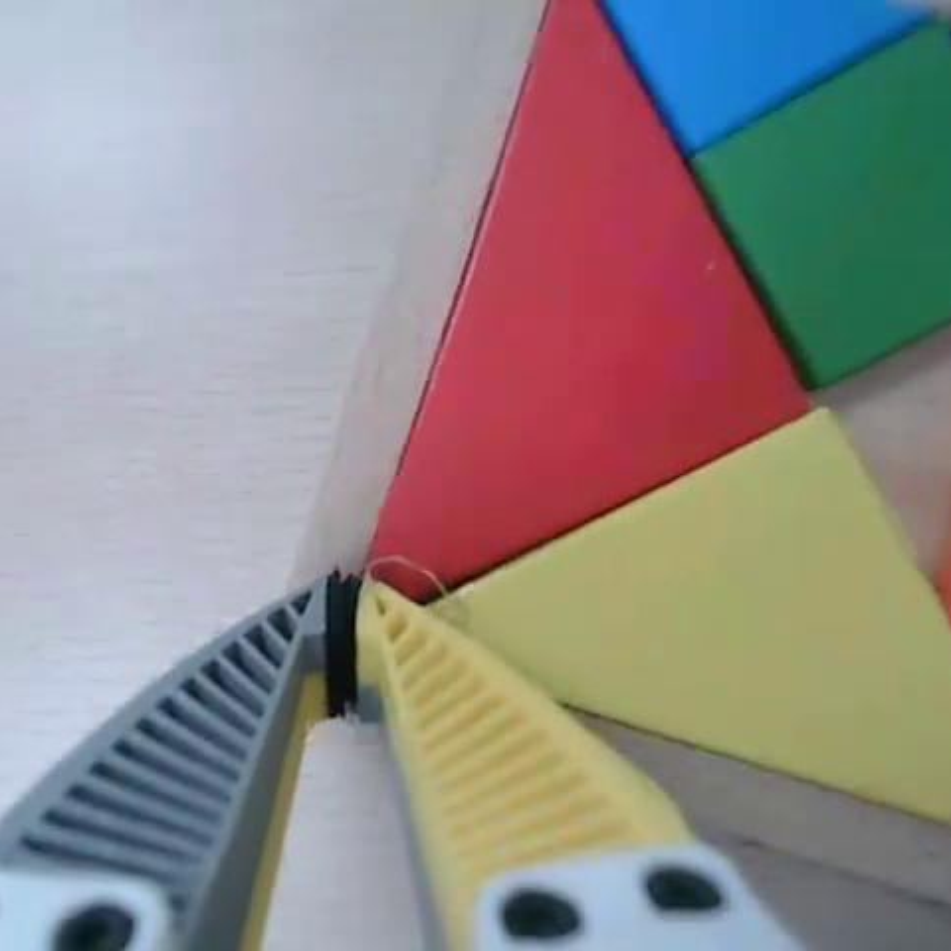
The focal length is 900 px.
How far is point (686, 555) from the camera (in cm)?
13.3
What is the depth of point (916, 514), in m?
0.143
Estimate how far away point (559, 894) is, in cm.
7.4
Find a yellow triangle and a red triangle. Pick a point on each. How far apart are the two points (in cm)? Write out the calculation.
Yellow triangle: pixel (728, 634), depth ≈ 13.1 cm
Red triangle: pixel (589, 357), depth ≈ 13.9 cm
Difference across the image ≈ 4.5 cm
Depth difference = 13.9 - 13.1 = 0.8 cm
Distance = sqrt(difference across the image^2 + depth difference^2) = sqrt(4.5^2 + 0.8^2) = 4.6 cm
